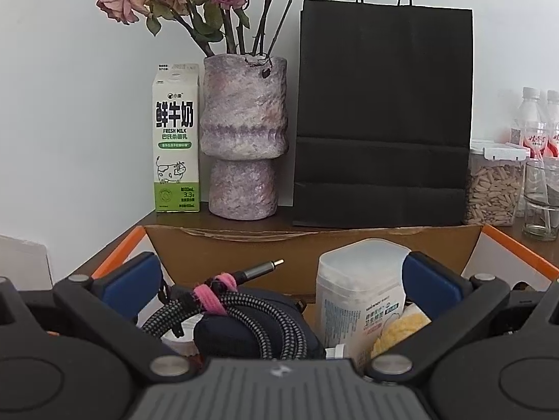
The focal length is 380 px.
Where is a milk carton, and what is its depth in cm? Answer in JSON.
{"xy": [176, 177], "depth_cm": 58.3}
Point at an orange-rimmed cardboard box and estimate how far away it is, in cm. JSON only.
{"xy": [193, 255], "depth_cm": 33.0}
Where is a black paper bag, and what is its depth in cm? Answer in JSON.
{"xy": [385, 76], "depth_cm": 51.8}
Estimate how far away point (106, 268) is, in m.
0.233
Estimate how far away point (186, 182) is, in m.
0.587
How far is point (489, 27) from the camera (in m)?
0.582
